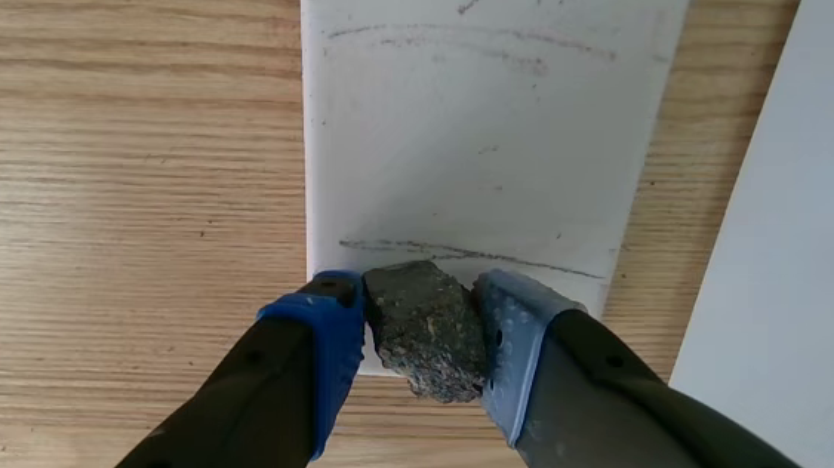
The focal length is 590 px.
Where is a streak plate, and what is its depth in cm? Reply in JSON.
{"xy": [477, 123], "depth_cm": 9.9}
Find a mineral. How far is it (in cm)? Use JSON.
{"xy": [428, 333], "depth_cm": 12.0}
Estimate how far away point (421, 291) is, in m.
0.123
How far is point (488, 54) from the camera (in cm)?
9.3
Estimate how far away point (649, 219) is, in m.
0.122
